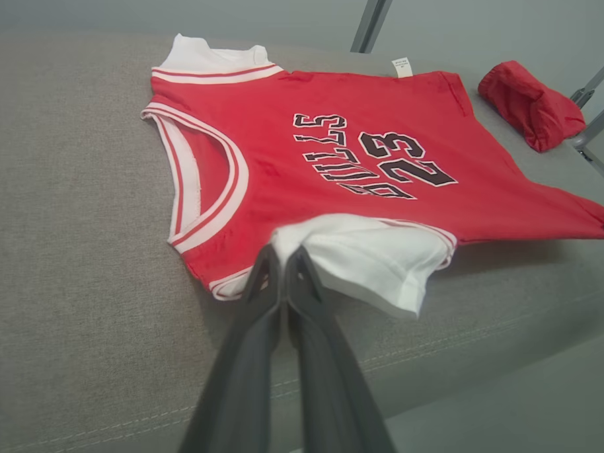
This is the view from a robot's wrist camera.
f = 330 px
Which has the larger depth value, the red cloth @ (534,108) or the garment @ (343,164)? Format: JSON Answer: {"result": "red cloth"}
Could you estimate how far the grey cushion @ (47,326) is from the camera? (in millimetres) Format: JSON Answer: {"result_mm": 201}
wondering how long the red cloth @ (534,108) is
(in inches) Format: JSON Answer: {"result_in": 5.8}
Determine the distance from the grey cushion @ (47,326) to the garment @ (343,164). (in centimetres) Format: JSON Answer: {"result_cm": 27.2}
